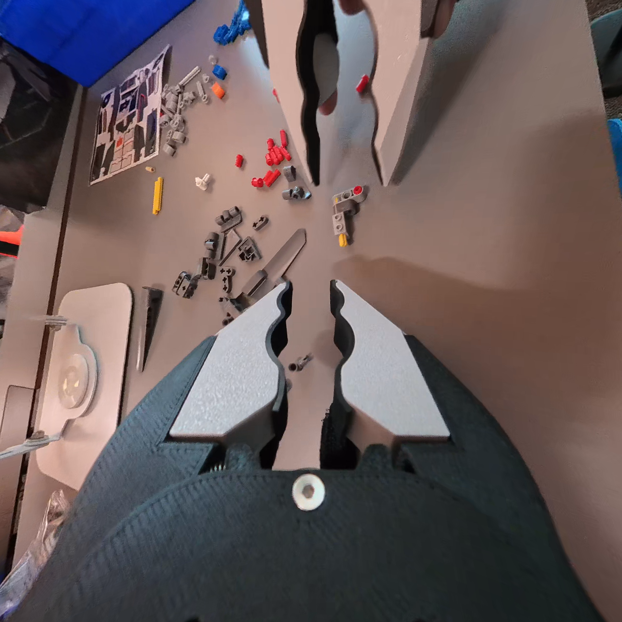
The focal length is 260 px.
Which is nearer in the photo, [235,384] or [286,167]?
[235,384]

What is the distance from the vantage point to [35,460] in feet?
1.11

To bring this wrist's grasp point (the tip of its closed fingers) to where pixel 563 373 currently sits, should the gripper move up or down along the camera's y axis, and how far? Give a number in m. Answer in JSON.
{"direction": "down", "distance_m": 0.045}

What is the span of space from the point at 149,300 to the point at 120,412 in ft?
0.41

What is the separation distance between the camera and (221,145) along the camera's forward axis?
0.852 feet

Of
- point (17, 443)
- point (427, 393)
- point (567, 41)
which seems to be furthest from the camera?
point (17, 443)

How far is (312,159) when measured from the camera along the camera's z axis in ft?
0.55

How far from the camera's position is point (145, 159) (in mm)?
321

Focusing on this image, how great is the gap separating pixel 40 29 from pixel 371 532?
62.2cm

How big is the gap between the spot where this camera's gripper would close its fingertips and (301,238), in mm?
63

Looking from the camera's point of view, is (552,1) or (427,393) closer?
(427,393)

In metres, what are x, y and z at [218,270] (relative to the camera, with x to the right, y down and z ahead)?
(-0.084, -0.037, 0.238)

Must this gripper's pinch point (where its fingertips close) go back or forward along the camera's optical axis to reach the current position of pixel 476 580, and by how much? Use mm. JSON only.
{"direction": "back", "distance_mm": 112}

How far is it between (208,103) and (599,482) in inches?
16.29

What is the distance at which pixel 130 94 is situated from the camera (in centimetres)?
36.1

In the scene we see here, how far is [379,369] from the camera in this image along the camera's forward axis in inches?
3.17

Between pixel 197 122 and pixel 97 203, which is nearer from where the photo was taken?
pixel 197 122

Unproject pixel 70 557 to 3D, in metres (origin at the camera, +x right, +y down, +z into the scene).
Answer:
(-0.041, 0.042, 0.045)

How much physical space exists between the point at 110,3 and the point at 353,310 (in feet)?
1.65

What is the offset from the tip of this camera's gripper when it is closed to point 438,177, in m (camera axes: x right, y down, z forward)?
(0.079, -0.068, 0.011)

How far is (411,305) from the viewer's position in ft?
0.52

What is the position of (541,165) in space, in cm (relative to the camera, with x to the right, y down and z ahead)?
(12.3, -7.8, 13.9)

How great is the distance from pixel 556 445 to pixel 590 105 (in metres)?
0.17

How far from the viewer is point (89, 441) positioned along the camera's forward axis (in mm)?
284

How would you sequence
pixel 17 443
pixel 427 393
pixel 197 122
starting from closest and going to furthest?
1. pixel 427 393
2. pixel 197 122
3. pixel 17 443

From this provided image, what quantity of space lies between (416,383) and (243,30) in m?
0.38

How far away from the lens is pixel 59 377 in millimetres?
316
